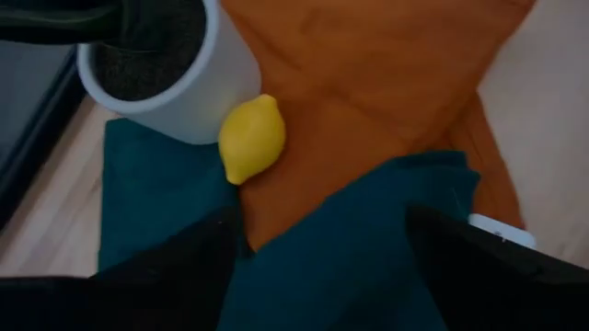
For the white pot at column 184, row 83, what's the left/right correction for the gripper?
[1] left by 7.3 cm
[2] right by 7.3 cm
[1]
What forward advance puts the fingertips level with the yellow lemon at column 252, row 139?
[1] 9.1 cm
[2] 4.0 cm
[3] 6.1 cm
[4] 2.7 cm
[1]
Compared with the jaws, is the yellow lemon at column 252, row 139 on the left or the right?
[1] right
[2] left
[2]
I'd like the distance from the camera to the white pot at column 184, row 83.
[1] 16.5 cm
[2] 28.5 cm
[1]
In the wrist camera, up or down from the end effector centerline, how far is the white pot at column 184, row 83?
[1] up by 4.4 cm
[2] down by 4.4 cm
[1]
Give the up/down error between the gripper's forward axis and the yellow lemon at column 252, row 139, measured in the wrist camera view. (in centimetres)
up by 0.7 cm
